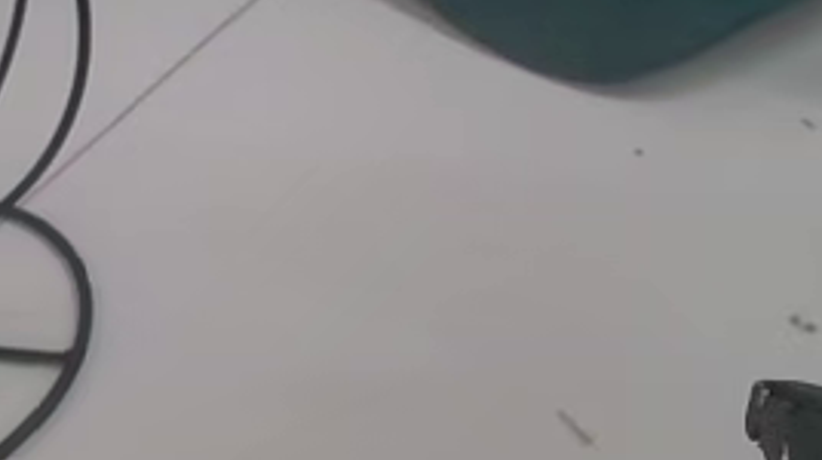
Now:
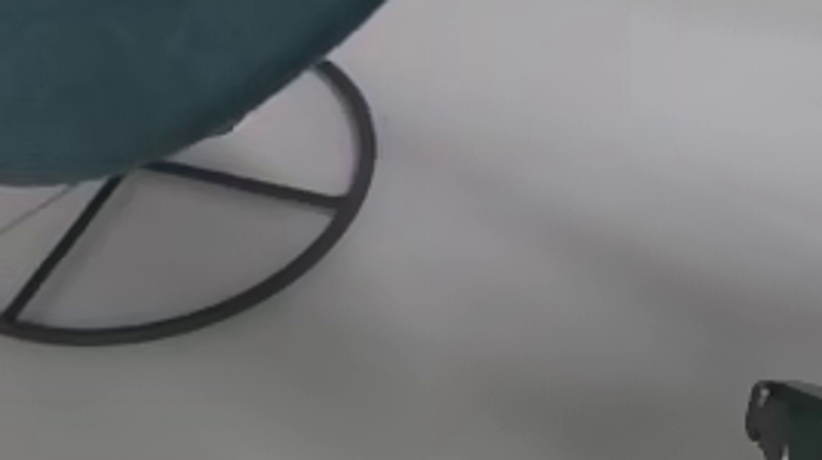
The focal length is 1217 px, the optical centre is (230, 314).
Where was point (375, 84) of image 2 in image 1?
[90, 241]
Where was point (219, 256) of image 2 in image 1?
out of view
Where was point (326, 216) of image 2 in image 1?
[55, 370]
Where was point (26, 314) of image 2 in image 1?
out of view
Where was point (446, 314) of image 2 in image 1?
[163, 447]
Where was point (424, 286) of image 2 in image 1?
[143, 424]
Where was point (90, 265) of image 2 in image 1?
out of view
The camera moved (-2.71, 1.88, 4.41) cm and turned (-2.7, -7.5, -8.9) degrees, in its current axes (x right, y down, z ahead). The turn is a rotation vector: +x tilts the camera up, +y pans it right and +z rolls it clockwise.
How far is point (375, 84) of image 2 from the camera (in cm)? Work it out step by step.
Match in image 1: (90, 241)
Lens distortion: small
Corrected for the turn = (90, 241) rotated by (2.7, 7.5, 8.9) degrees = (266, 176)
Shift in x = 266 − 375 = -109 px
Pixels from centre = 266 − 230 = 36 px
Depth = (focal length × move right − pixels from centre × move ahead) / shift = (1217 × (-2.71) − 36 × 4.41) / (-109) = (-3298.07 − 158.76) / (-109) = -3456.83 / (-109) = 31.7 cm
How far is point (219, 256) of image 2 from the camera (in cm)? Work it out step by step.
Match in image 1: out of view, so can't triangulate
Depth by eye ≈ 28.3 cm
